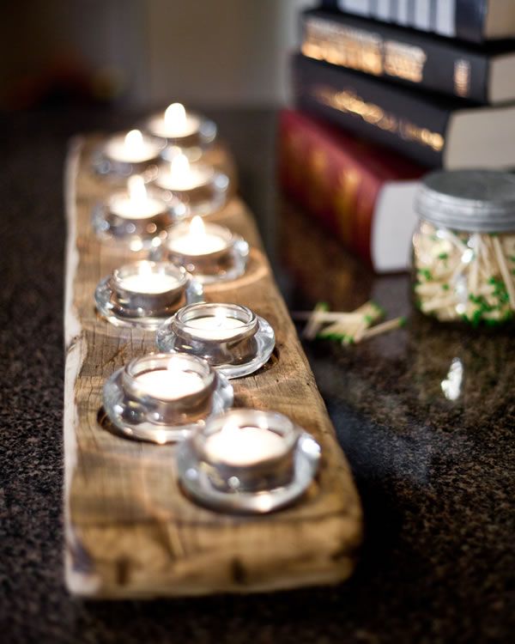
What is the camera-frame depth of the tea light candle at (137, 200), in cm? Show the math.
Edges: (130, 177), (164, 213)
True size across the line of sight ≈ 5.3 cm
Size in the image = √((164 - 130)² + (213 - 177)²) = 50 px
Focal length ≈ 880 px
Distance from the camera = focal length × true size / size in the image = 880 × 5.3 / 50 = 93.3 cm
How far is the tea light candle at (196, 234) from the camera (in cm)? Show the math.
Edges: (171, 231), (230, 244)
True size across the line of sight ≈ 5.8 cm
Size in the image = √((230 - 171)² + (244 - 231)²) = 60 px
Distance from the camera = focal length × true size / size in the image = 880 × 5.8 / 60 = 85.1 cm
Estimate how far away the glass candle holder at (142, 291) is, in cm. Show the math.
Edges: (94, 295), (203, 295)
True size across the line of sight ≈ 9.1 cm
Size in the image = 203 - 94 = 109 px
Distance from the camera = focal length × true size / size in the image = 880 × 9.1 / 109 = 73.5 cm
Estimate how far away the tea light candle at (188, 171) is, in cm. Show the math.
Edges: (157, 172), (214, 172)
True size across the line of sight ≈ 6.7 cm
Size in the image = 214 - 157 = 57 px
Distance from the camera = focal length × true size / size in the image = 880 × 6.7 / 57 = 103.4 cm
